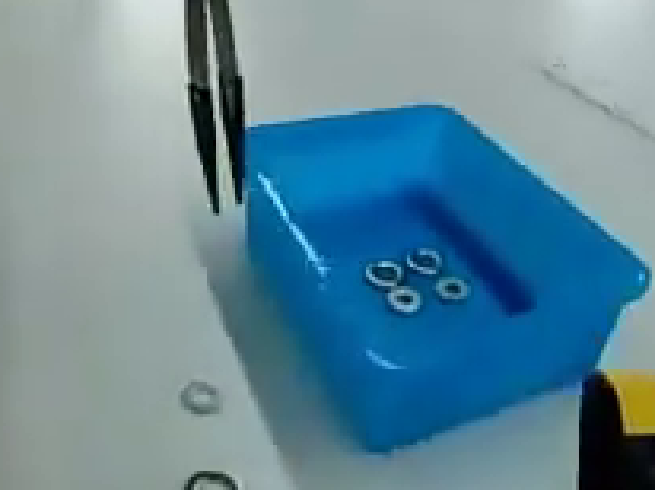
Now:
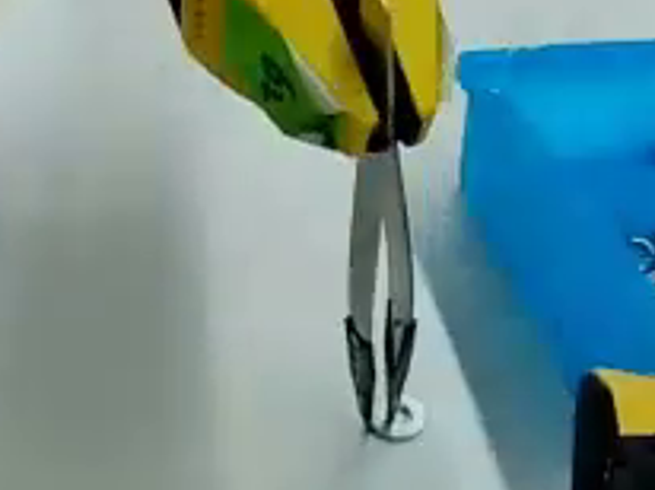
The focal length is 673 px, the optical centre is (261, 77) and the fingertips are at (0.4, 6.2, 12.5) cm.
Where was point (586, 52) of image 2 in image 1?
[345, 122]
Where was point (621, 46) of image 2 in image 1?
[378, 114]
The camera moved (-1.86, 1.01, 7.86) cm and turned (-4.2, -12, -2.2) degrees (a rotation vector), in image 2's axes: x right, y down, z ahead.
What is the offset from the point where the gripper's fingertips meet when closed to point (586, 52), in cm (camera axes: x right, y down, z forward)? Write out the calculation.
In image 1: (345, 122)
Lens distortion: too large to triangulate
Depth ≈ 24.5 cm
Right of the camera ≈ 12.9 cm
Down from the camera ≈ -1.0 cm
Offset = (right, down, depth) − fingertips = (12.9, -1.0, 24.5) − (0.4, 6.2, 12.5) = (12.5, -7.2, 12.0) cm
Between the fingers? no
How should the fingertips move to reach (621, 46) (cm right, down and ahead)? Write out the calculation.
In image 1: (378, 114)
Lens distortion: too large to triangulate
Depth ≈ 24.6 cm
Right of the camera ≈ 14.7 cm
Down from the camera ≈ -1.3 cm
Offset = (right, down, depth) − fingertips = (14.7, -1.3, 24.6) − (0.4, 6.2, 12.5) = (14.3, -7.5, 12.1) cm
Between the fingers? no
